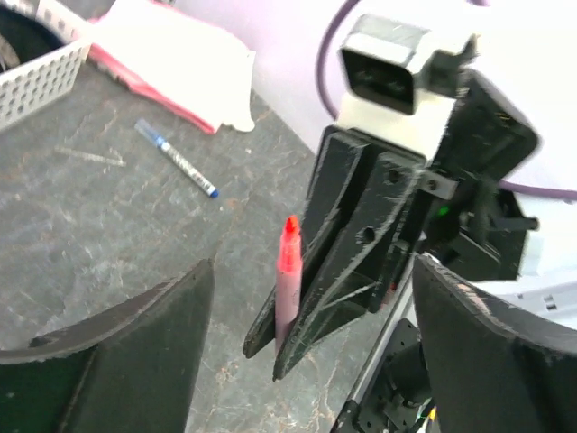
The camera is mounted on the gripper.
fingertips to the blue-ended pen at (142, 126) along approach axis ... 32.7 centimeters
lateral correction for the blue-ended pen ... left
